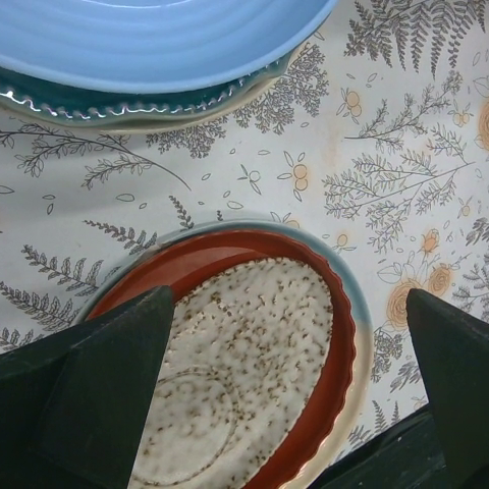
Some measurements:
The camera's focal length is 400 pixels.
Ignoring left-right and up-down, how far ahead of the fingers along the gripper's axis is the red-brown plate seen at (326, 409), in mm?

About 5 millimeters along the axis.

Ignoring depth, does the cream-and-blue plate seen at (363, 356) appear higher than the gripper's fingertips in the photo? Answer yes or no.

No.

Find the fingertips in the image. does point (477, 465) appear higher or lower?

Point (477, 465) is lower in the image.

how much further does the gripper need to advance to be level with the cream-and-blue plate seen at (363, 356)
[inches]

That'd be 1.7 inches.

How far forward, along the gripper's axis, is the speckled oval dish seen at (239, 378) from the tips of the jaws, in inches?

0.4 inches or so.

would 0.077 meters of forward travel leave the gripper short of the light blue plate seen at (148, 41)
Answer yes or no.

No.

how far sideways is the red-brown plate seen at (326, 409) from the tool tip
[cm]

Just about 2.4 centimeters right.

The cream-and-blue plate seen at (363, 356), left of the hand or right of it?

Right, as far as I can tell.

